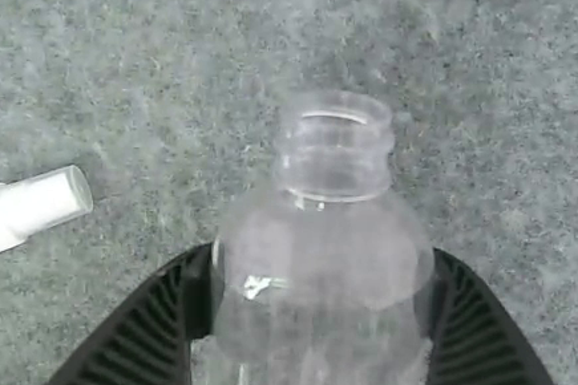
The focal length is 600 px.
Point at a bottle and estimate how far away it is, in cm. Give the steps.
Pixel: (323, 308)
Edges: (215, 285), (423, 297)
Size in the image = √((423 - 215)² + (297 - 285)²) = 208 px
Actual size ≈ 4.3 cm
Depth = focal length × actual size / size in the image = 600 × 4.3 / 208 = 12.4 cm
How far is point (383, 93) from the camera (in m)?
0.224
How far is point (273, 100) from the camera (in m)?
0.223
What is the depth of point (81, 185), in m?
0.211
